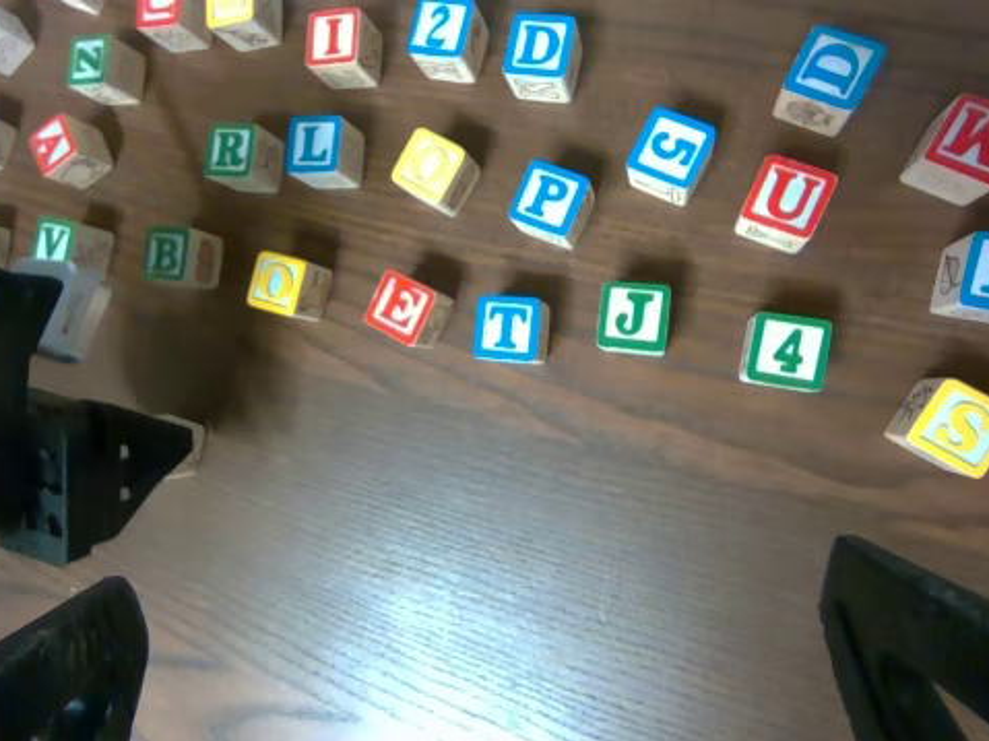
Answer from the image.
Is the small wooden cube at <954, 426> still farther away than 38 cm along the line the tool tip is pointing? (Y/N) N
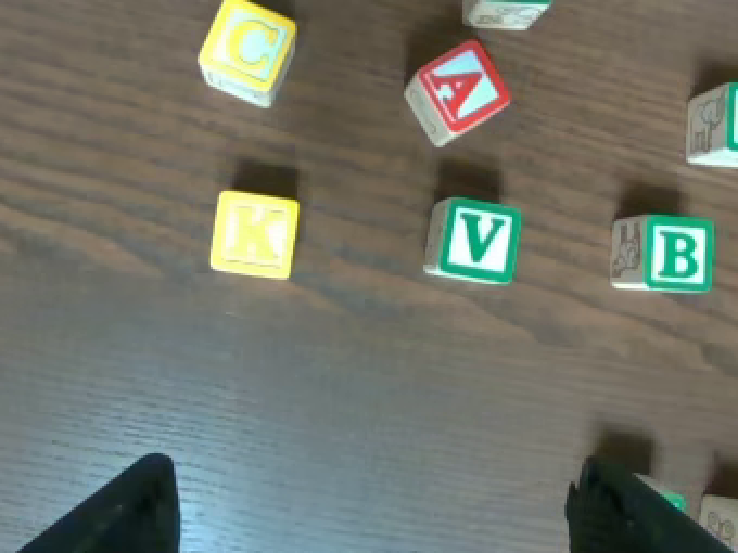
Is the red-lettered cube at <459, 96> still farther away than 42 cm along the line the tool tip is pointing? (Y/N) N
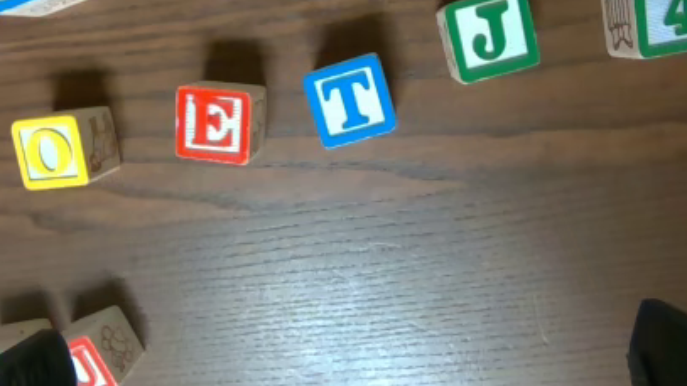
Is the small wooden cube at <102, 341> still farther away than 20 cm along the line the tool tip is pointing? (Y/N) N
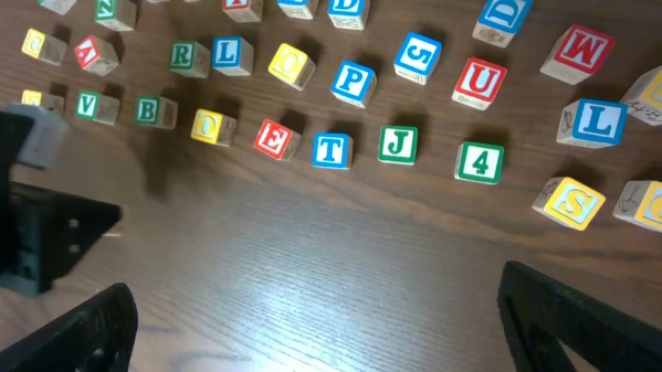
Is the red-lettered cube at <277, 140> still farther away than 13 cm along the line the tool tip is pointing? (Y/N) Y
